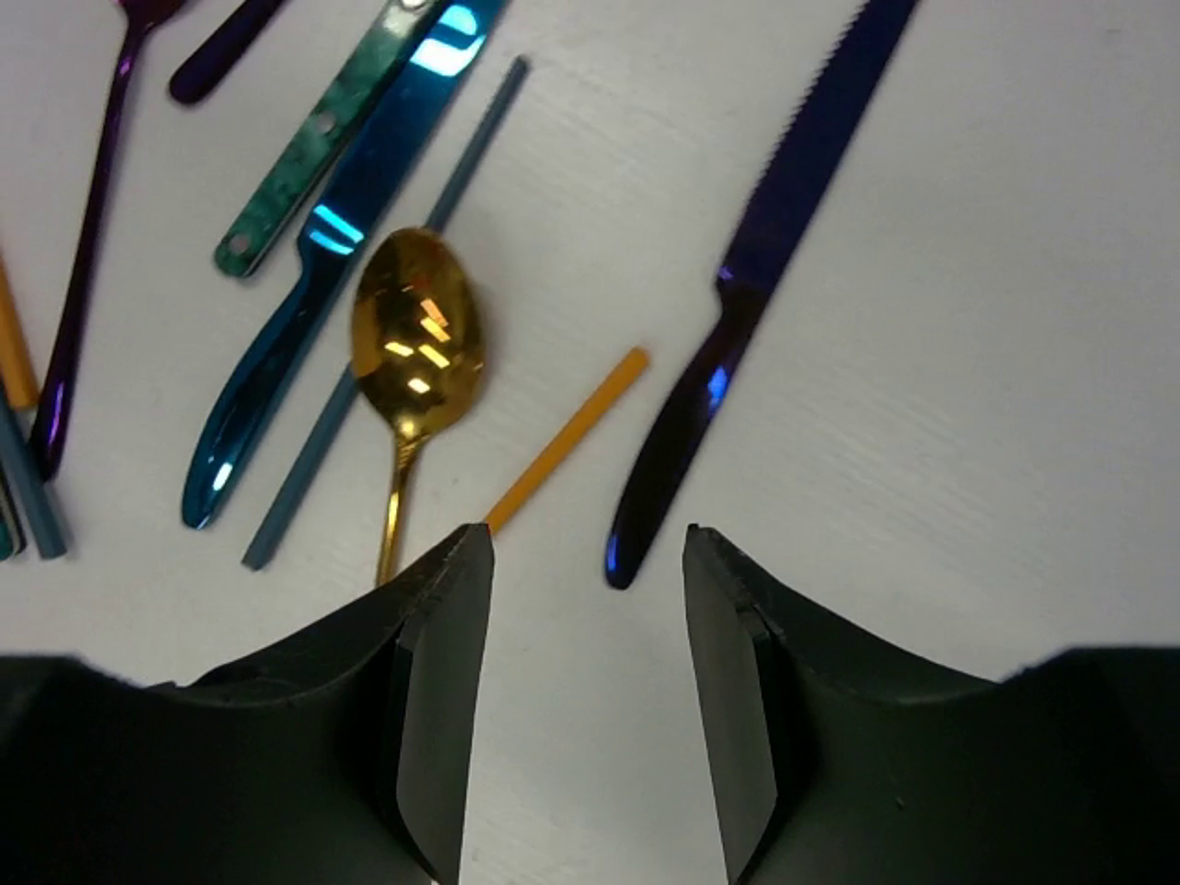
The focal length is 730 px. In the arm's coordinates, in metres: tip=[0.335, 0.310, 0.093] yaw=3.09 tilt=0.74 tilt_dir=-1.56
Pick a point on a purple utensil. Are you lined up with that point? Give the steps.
Purple utensil: pixel (50, 413)
Going straight down, the gripper lands at: (603, 471)
Error right in the image ≈ -0.186 m
Error up in the image ≈ 0.020 m
Image right, in the arm's axes = (cos(yaw), sin(yaw)) = (cos(3.09), sin(3.09)) = (-0.999, 0.052)
Image up, in the arm's axes = (-sin(yaw), cos(yaw)) = (-0.052, -0.999)
Move = error right * image right + error up * image up = -0.186 * (-0.999, 0.052) + 0.020 * (-0.052, -0.999) = (0.185, -0.030) m
New position = tip + move = (0.335, 0.310) + (0.185, -0.030) = (0.520, 0.280) m
Length of the move = sqrt(0.185^2 + (-0.030)^2) = 0.187 m
Lined up (within 0.02 m)? 0.187 >= 0.02, so no
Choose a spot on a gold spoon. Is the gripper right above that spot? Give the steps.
Gold spoon: pixel (415, 314)
Going straight down, the gripper lands at: (603, 471)
Error right in the image ≈ -0.051 m
Error up in the image ≈ 0.049 m
Image right, in the arm's axes = (cos(yaw), sin(yaw)) = (cos(3.09), sin(3.09)) = (-0.999, 0.052)
Image up, in the arm's axes = (-sin(yaw), cos(yaw)) = (-0.052, -0.999)
Move = error right * image right + error up * image up = -0.051 * (-0.999, 0.052) + 0.049 * (-0.052, -0.999) = (0.048, -0.052) m
New position = tip + move = (0.335, 0.310) + (0.048, -0.052) = (0.383, 0.258) m
Length of the move = sqrt(0.048^2 + (-0.052)^2) = 0.071 m
Lined up (within 0.02 m)? 0.071 >= 0.02, so no
